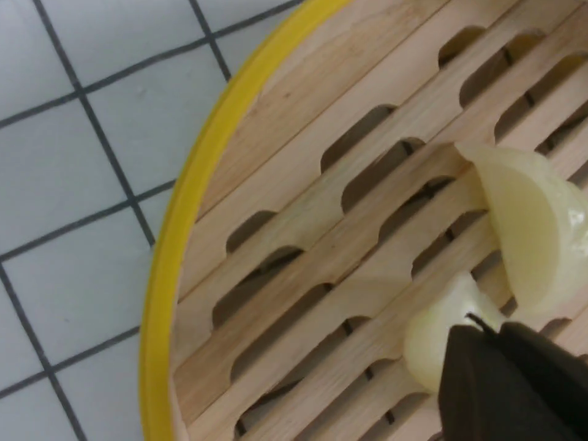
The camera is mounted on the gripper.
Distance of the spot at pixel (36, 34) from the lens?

About 0.182 m.

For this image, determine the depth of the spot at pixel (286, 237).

It's about 0.150 m away.

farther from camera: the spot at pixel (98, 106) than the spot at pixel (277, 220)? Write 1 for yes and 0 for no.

1

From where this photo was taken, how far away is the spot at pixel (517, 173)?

Maybe 0.145 m.

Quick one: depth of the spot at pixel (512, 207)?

Around 0.147 m.

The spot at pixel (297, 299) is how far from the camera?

The camera is 0.150 m from the spot at pixel (297, 299).

